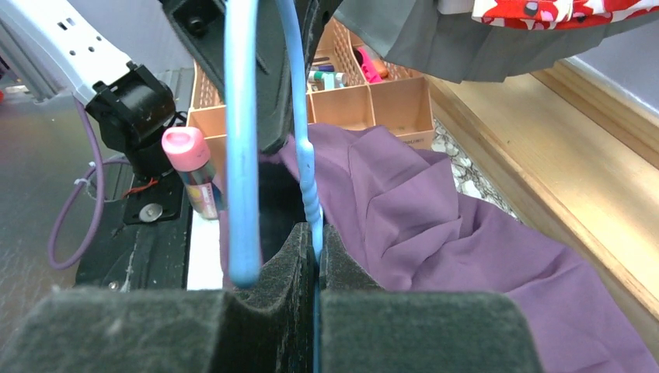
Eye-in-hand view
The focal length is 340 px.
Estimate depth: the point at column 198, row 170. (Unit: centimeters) 36.9 centimeters
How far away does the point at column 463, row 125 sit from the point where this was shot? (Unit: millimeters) 481 millimeters
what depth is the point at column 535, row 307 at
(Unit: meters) 0.310 meters
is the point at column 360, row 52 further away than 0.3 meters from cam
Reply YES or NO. YES
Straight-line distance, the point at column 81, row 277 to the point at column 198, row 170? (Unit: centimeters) 18.9 centimeters
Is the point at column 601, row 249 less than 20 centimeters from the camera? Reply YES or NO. NO
